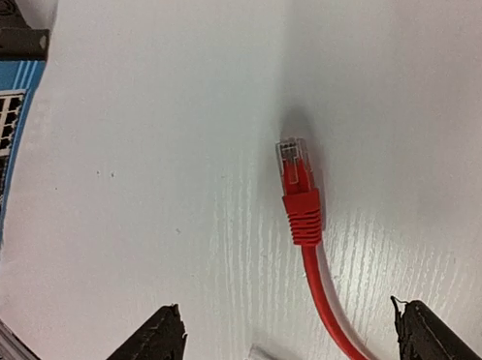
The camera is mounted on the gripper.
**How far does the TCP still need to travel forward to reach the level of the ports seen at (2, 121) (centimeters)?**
11.4 cm

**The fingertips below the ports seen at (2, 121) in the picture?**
yes

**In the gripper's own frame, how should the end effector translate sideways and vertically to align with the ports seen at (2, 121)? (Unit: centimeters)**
left: 21.1 cm; up: 3.1 cm

